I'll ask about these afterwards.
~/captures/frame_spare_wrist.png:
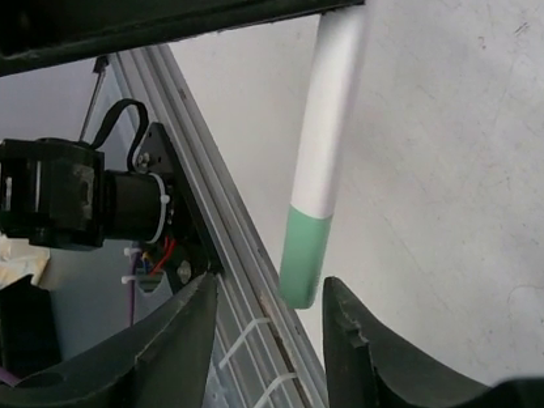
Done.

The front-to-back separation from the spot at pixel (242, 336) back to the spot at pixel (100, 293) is 257mm.
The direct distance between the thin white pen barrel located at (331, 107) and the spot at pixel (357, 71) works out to 11mm.
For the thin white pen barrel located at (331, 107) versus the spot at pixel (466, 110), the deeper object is the spot at pixel (466, 110).
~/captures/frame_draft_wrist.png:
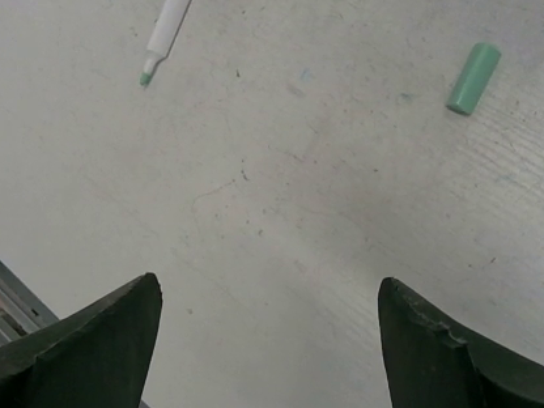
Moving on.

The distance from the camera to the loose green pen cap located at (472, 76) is 234mm.
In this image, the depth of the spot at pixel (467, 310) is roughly 239mm.
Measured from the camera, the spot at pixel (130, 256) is 323mm away.
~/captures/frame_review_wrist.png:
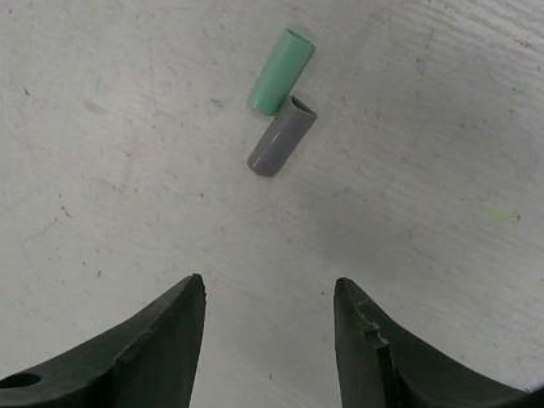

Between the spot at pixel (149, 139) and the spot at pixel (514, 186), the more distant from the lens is the spot at pixel (149, 139).
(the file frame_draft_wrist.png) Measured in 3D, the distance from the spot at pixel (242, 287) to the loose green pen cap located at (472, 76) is 161mm.
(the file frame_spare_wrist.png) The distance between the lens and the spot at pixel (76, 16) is 111mm.
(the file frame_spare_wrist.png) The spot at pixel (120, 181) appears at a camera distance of 445mm.
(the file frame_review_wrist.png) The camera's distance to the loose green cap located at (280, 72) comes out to 186mm.
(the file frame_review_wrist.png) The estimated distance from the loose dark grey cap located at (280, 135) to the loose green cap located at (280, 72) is 22mm.
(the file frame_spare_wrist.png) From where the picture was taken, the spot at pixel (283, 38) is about 371mm away.
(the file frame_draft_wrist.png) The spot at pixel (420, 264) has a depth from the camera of 249mm.
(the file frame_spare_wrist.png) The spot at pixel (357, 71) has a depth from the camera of 127mm.
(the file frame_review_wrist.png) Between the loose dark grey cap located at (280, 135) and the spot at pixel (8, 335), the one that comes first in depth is the loose dark grey cap located at (280, 135).
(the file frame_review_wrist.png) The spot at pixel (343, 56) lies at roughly 186mm from the camera.
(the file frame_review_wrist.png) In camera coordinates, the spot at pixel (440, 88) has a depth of 176mm.
